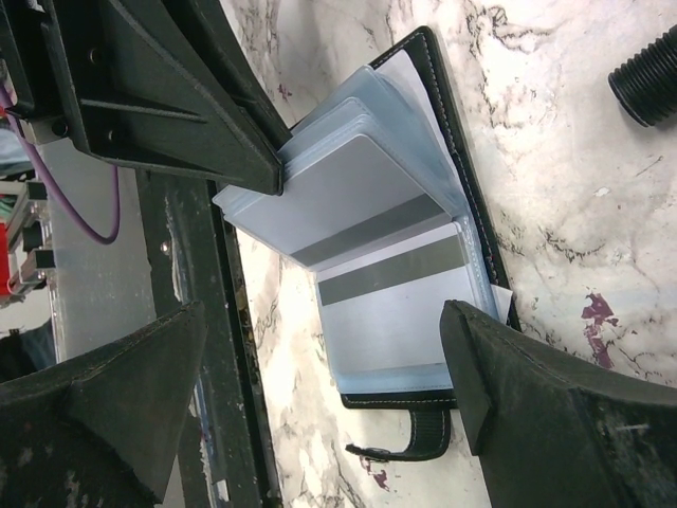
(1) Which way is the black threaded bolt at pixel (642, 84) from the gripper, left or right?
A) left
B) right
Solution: B
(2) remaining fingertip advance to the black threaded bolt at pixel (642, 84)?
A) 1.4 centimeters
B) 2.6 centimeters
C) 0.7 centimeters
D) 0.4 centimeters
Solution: B
